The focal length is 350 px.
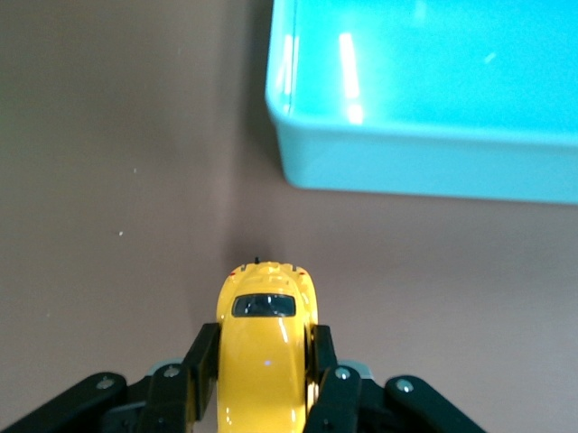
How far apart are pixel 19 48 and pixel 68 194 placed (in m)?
0.121

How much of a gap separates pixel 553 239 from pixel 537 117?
0.292 ft

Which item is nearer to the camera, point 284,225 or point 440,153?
point 440,153

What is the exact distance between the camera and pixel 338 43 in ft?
0.842

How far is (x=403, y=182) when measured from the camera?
0.194 m

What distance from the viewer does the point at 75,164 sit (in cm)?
23.1

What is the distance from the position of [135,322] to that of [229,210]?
0.088 meters

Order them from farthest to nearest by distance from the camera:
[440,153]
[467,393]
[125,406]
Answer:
[467,393], [440,153], [125,406]

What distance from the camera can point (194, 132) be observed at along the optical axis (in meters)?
0.238

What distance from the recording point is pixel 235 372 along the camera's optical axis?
0.136m

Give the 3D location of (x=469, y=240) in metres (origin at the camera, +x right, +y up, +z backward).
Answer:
(0.115, -0.014, -0.224)

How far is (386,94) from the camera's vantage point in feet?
0.814

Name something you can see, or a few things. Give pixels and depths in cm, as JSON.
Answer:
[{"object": "yellow beetle car", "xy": [265, 347], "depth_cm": 13.7}]

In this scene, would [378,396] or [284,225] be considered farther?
[284,225]

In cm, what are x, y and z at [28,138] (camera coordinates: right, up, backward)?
(-17.8, 5.4, -23.5)

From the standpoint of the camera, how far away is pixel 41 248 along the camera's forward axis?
0.713 feet

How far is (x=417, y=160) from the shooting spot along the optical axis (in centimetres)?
15.7

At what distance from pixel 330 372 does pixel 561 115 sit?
258 millimetres
